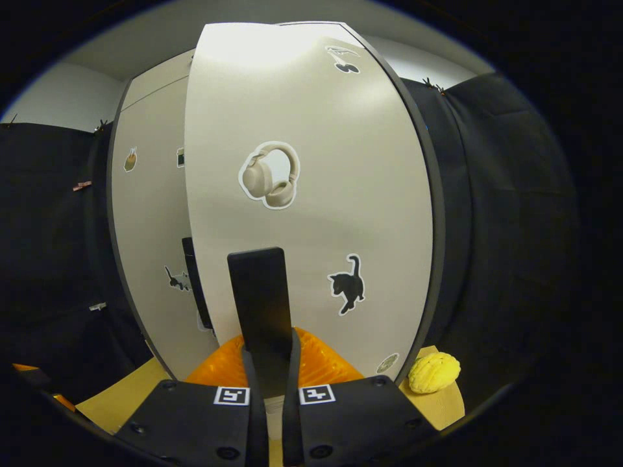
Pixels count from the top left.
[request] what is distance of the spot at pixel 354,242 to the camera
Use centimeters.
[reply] 15.8cm
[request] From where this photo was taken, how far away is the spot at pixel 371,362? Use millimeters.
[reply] 193mm
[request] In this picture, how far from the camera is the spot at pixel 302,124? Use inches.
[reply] 5.3in
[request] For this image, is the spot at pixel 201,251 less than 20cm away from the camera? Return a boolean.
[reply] true
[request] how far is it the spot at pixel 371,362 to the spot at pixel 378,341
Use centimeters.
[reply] 4.0cm
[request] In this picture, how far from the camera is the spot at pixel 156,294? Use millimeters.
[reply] 250mm
